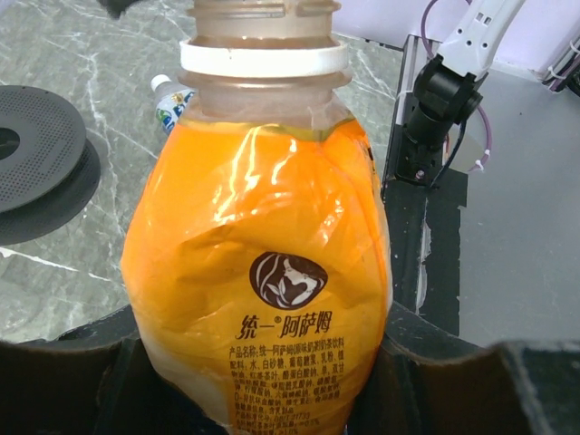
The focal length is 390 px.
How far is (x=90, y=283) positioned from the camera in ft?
1.468

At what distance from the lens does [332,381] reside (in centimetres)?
3.2

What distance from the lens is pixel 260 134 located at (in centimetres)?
6.0

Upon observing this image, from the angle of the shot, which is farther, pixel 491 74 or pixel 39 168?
pixel 491 74

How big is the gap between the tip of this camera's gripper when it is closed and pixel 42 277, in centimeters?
40.8

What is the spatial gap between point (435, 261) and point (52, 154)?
0.490 metres

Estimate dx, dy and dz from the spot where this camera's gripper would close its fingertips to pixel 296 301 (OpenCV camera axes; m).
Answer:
(0.005, -0.004, -0.084)

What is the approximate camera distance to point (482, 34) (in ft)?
1.522

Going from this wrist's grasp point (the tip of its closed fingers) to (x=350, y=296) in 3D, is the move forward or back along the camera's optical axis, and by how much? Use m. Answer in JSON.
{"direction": "back", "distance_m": 0.083}

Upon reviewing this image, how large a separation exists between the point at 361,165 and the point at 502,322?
1.637 ft

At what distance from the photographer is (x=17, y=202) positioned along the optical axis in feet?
1.370

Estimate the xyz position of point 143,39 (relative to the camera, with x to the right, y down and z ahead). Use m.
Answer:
(-0.258, -0.314, 0.691)

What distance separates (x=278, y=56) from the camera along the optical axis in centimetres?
6.0

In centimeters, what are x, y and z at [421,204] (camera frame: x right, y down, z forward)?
(19.1, -1.9, 56.3)

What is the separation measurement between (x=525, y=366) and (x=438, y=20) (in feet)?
2.882

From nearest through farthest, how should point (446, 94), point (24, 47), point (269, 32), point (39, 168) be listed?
point (269, 32), point (39, 168), point (446, 94), point (24, 47)

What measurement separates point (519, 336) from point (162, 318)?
523 millimetres

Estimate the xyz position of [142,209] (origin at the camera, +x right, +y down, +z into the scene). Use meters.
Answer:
(-0.025, -0.001, 0.067)

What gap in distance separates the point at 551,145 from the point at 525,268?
0.914 feet

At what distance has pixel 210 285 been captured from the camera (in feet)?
0.207

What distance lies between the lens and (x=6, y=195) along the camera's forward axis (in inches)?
16.54

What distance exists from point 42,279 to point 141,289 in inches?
18.10

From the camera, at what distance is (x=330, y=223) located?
0.062 metres

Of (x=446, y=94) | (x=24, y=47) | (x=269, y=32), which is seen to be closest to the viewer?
(x=269, y=32)

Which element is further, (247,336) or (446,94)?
(446,94)

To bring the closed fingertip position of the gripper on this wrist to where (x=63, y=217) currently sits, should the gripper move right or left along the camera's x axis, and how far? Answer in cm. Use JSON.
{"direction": "left", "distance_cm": 27.4}
